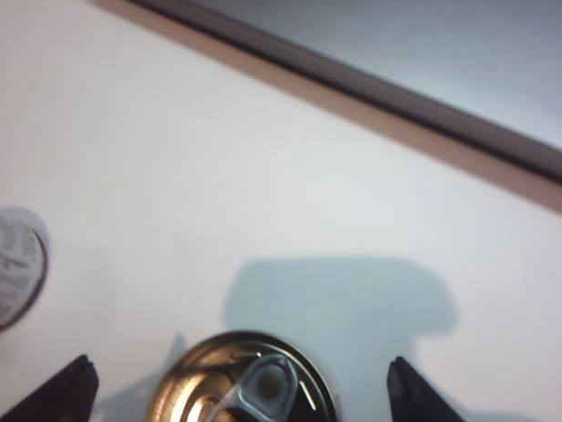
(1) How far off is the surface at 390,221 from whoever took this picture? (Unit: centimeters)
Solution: 16.7 cm
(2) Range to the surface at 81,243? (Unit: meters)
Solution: 0.189 m
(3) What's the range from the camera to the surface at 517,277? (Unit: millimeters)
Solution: 150 mm
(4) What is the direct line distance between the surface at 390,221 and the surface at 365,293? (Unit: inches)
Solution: 1.2 in
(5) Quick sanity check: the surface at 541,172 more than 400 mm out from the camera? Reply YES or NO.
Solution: NO
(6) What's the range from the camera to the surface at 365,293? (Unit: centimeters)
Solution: 15.8 cm
